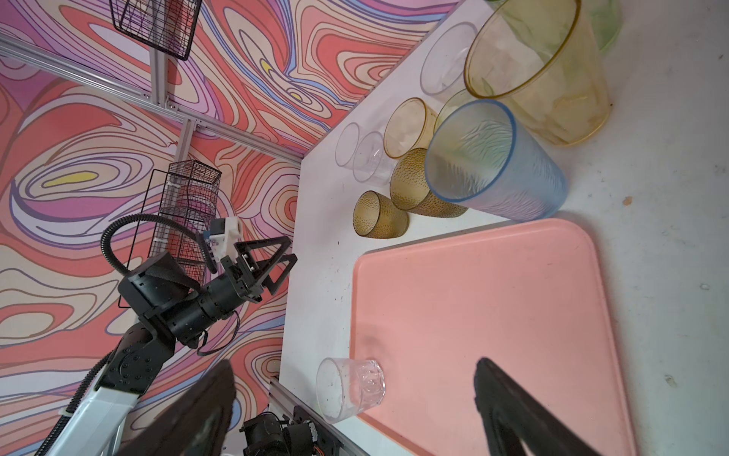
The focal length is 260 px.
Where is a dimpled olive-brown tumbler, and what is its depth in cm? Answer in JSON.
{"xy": [381, 220], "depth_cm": 40.1}
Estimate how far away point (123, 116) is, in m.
0.72
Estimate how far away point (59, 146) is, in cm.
64.1
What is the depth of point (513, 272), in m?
0.30
